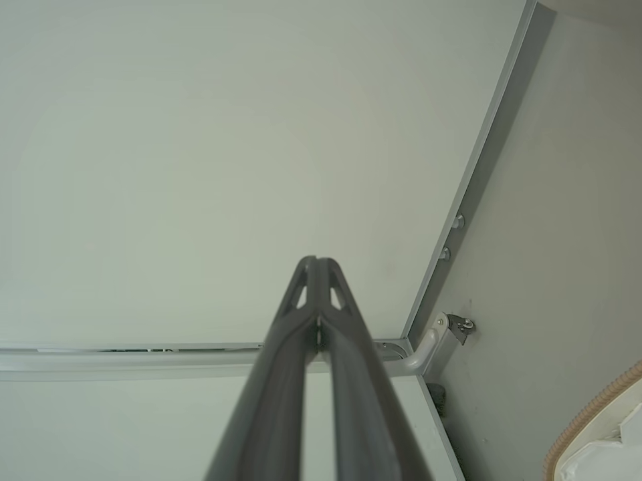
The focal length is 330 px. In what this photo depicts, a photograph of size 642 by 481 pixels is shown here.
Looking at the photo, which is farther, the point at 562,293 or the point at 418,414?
the point at 418,414

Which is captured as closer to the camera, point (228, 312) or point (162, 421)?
point (162, 421)

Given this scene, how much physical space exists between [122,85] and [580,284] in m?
0.81

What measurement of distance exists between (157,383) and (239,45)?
28.94 inches

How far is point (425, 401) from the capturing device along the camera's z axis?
80.0 centimetres

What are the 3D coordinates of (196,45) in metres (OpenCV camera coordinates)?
(-0.198, -0.312, 0.509)

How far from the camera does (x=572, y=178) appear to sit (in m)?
0.54

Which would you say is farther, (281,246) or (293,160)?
(281,246)

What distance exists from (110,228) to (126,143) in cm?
19.4

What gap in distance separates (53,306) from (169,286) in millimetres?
292

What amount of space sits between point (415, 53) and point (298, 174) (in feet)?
0.96

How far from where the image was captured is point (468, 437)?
0.78 m

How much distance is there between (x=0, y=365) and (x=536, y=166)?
1237mm

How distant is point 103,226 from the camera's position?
25.57 inches

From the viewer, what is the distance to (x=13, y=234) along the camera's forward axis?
2.056 feet

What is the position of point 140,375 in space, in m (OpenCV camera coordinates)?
(-0.430, 0.321, 0.755)

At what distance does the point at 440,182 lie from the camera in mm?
703

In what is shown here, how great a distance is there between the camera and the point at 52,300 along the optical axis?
0.74 metres

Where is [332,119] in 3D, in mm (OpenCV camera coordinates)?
(20, -221, 602)

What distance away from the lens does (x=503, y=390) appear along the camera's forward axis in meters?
0.68

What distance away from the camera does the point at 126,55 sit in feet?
1.64
